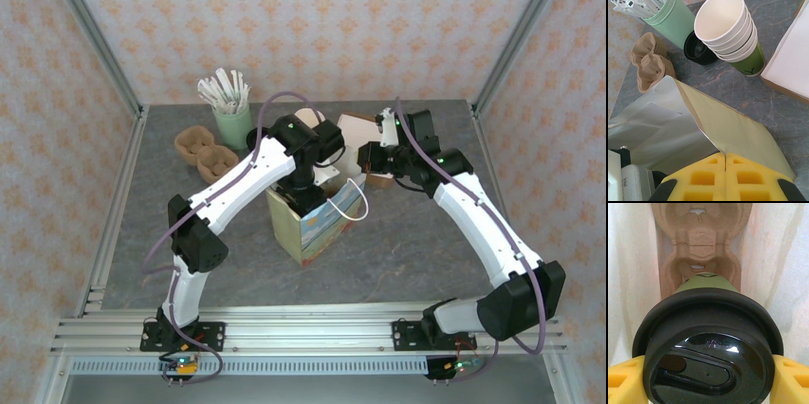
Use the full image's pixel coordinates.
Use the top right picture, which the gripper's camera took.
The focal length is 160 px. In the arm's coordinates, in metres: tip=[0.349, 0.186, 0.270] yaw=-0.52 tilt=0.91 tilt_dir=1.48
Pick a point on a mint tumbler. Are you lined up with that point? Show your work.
Mint tumbler: at (676, 19)
Spot straight below the gripper: (791, 159)
Offset right in the image ≈ -0.210 m
Offset up in the image ≈ 0.330 m
Image right, in the arm's axes = (cos(yaw), sin(yaw)) = (cos(-0.52), sin(-0.52)) = (0.868, -0.497)
Image up, in the arm's axes = (-sin(yaw), cos(yaw)) = (0.497, 0.868)
Move = offset right × image right + offset up × image up = -0.210 × (0.868, -0.497) + 0.330 × (0.497, 0.868) = (-0.018, 0.391) m
Target = tip + move = (0.349, 0.186) + (-0.018, 0.391) = (0.331, 0.577) m
Distance to move = √((-0.018)² + 0.391²) = 0.391 m
Lined up (within 0.02 m)? 0.391 ≥ 0.02, so no
